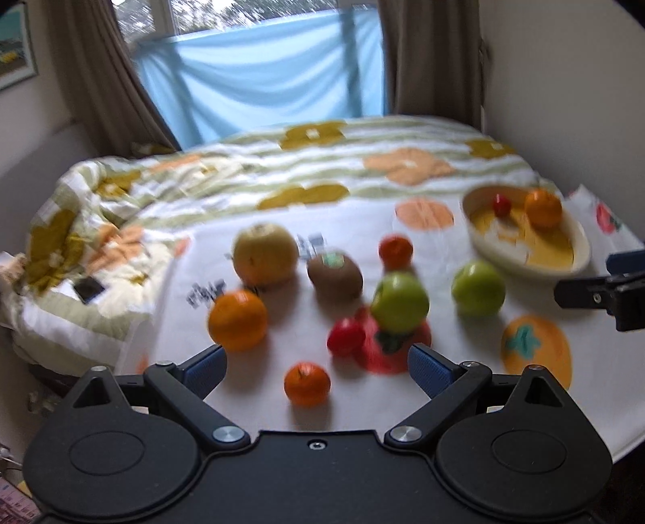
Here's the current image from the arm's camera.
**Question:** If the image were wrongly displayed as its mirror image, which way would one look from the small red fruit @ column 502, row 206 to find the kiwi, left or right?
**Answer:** right

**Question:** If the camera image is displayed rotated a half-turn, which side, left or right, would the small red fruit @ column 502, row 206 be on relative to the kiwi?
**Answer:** left

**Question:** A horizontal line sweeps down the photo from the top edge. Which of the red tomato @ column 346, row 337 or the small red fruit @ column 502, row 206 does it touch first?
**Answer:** the small red fruit

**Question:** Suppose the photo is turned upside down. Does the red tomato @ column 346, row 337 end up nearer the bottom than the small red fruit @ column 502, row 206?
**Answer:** no

